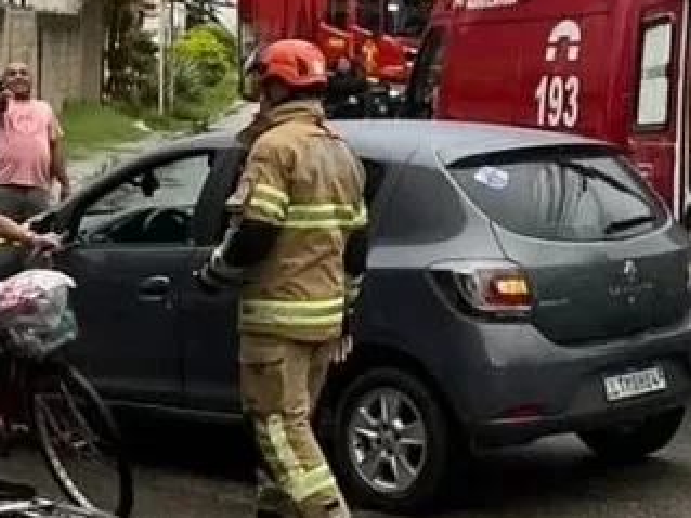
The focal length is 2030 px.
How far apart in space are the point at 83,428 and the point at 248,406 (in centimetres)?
97

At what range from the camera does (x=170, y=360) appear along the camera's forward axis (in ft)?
28.3

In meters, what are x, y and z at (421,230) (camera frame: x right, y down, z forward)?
(0.30, -0.11, 8.10)

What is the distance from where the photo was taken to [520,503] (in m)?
8.34

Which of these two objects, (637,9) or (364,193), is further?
(637,9)

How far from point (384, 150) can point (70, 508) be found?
95.1 inches

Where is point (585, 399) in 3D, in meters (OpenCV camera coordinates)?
(0.94, 0.55, 7.91)

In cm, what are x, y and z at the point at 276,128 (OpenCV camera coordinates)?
(-23, -44, 691)

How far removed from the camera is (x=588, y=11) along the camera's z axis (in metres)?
11.6

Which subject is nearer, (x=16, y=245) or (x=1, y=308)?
(x=1, y=308)

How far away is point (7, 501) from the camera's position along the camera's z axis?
647 centimetres

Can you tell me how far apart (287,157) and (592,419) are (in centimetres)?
189

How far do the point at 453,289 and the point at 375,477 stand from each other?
86 centimetres

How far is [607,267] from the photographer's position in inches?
319

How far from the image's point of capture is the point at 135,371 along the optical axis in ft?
28.7

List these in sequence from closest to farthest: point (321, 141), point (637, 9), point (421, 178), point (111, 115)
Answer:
point (321, 141) → point (421, 178) → point (637, 9) → point (111, 115)

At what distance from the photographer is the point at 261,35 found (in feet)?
113

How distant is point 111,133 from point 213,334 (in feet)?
83.3

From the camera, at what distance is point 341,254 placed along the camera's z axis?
6.98 meters

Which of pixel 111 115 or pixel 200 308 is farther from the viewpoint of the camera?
pixel 111 115

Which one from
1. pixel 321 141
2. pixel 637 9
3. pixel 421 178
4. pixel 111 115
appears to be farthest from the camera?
pixel 111 115

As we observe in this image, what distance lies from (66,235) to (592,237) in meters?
2.41

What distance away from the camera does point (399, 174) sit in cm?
827
